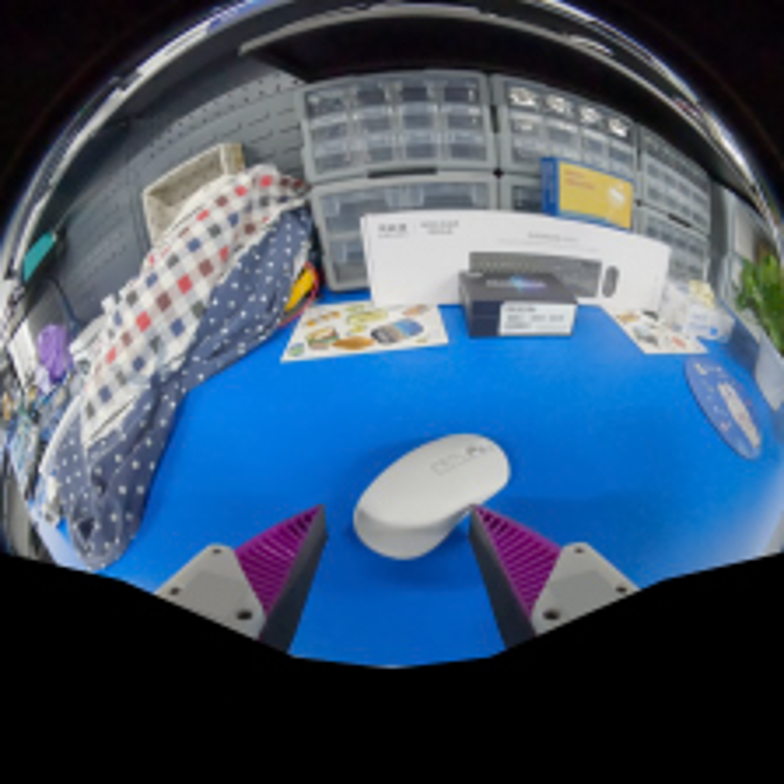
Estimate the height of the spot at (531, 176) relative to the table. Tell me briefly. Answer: It's 195 mm up.
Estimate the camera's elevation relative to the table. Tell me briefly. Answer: The camera is at 207 mm.
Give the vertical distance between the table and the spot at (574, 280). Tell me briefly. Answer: It's 44 mm up.
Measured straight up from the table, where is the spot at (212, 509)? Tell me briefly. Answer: It's 0 mm up.
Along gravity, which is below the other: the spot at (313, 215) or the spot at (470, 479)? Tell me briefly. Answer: The spot at (470, 479) is lower.
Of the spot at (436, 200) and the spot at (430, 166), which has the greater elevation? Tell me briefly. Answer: The spot at (430, 166) is higher.
